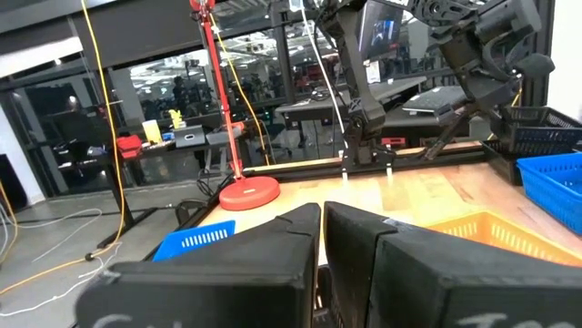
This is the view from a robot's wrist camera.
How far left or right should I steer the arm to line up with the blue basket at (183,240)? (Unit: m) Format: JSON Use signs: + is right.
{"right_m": -0.189}
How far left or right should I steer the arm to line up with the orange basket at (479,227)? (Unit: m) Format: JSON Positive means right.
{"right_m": 0.229}
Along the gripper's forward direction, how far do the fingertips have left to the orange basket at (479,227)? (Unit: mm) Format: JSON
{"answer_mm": 232}
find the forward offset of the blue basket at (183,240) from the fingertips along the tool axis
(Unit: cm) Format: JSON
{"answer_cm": 30.7}
